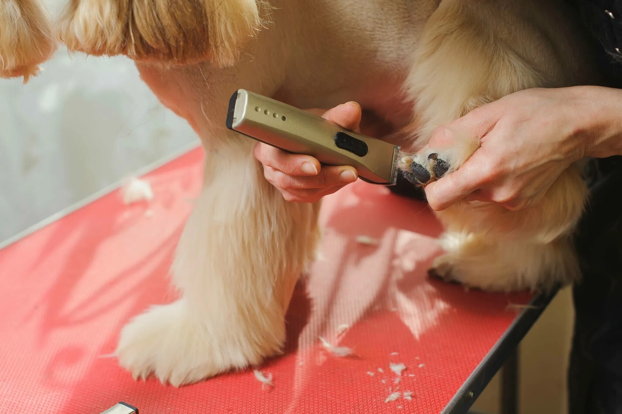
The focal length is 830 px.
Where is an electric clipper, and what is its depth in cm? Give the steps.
Position in the image: (312, 136)
Edges: (229, 105), (397, 168)
Size in the image = √((397 - 229)² + (168 - 105)²) = 179 px
Physical size ≈ 13.7 cm
Depth = focal length · physical size / size in the image = 830 · 13.7 / 179 = 63.5 cm
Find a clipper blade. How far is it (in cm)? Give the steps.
Position in the image: (394, 166)
Edges: (392, 184), (397, 145)
Size in the image = √((397 - 392)² + (184 - 145)²) = 39 px
Physical size ≈ 3.3 cm
Depth = focal length · physical size / size in the image = 830 · 3.3 / 39 = 70.2 cm
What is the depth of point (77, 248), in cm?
96.5
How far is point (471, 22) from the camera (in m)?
0.692
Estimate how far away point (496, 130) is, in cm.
65.9
